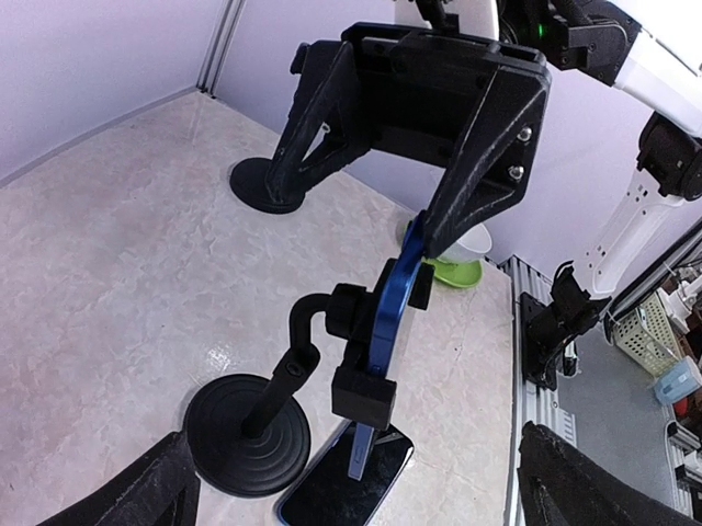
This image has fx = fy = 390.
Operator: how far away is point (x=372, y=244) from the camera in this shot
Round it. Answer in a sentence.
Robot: Measured from the camera, point (x=372, y=244) is 22 inches away.
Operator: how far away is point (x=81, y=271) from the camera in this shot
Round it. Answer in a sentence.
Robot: Measured from the camera, point (x=81, y=271) is 13 inches away.
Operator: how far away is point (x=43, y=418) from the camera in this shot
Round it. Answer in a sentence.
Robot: Measured from the camera, point (x=43, y=418) is 9 inches away.
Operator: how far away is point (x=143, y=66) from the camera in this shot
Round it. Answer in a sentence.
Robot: Measured from the camera, point (x=143, y=66) is 20 inches away.
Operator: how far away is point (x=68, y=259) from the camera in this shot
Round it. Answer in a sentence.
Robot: Measured from the camera, point (x=68, y=259) is 13 inches away.
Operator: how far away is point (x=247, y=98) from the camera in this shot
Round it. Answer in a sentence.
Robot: Measured from the camera, point (x=247, y=98) is 28 inches away.
